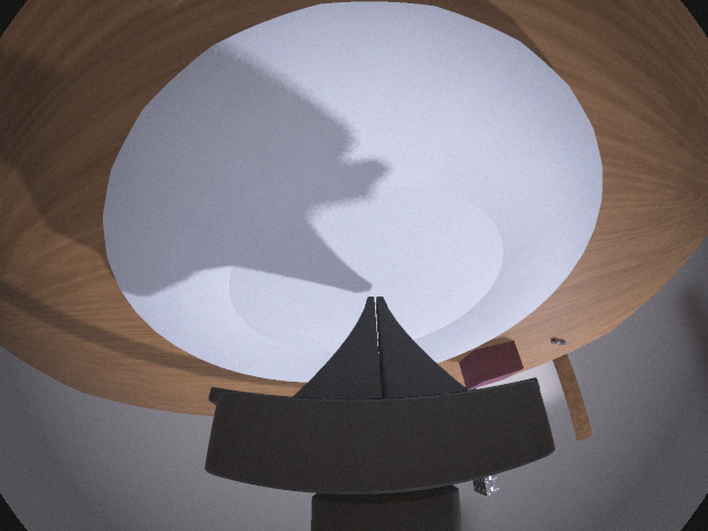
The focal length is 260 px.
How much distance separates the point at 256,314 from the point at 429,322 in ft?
0.349

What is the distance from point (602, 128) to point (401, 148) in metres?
0.094

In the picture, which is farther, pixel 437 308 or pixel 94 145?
pixel 437 308

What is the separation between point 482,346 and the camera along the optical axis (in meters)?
0.252

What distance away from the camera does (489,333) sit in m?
0.178

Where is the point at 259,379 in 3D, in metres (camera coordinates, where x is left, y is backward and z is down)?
(0.099, -0.245, 0.120)

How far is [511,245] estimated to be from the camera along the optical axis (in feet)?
0.349

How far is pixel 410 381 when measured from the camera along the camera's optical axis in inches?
3.30

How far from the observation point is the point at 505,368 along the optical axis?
24.0 centimetres

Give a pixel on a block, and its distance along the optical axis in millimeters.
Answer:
[490,364], 244 millimeters

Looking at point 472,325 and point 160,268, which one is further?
point 472,325

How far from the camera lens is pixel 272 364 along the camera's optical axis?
17.4cm

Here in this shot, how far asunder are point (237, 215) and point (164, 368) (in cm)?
24.9

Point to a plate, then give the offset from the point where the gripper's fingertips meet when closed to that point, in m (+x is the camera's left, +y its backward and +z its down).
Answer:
(351, 188), offset (0.011, 0.045, -0.039)

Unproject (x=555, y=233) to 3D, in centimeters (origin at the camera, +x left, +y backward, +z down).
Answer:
(-9.2, -9.5, -1.4)

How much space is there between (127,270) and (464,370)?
318 mm

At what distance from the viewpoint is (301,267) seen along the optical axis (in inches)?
4.05

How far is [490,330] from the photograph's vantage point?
17.4 cm

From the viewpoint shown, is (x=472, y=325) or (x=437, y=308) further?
(x=472, y=325)
